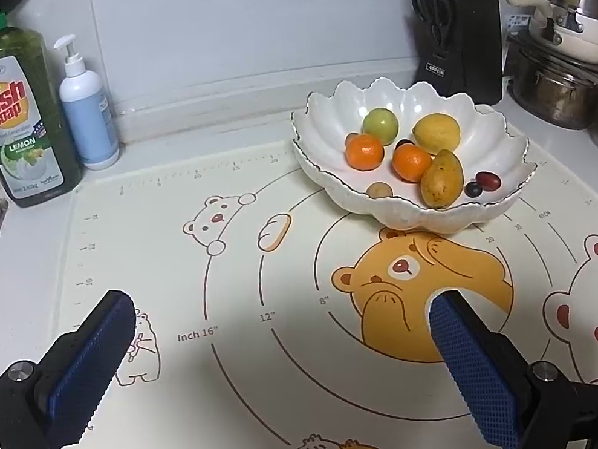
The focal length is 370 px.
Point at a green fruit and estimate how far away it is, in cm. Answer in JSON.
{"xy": [381, 123], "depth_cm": 46.2}
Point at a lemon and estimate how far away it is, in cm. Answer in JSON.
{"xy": [436, 132], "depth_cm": 43.2}
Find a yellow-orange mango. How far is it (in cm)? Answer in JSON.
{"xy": [441, 178], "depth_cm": 35.9}
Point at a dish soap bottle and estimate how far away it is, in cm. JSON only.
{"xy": [15, 123], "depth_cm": 35.0}
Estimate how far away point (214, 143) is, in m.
0.518
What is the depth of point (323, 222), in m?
0.385
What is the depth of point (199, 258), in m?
0.350
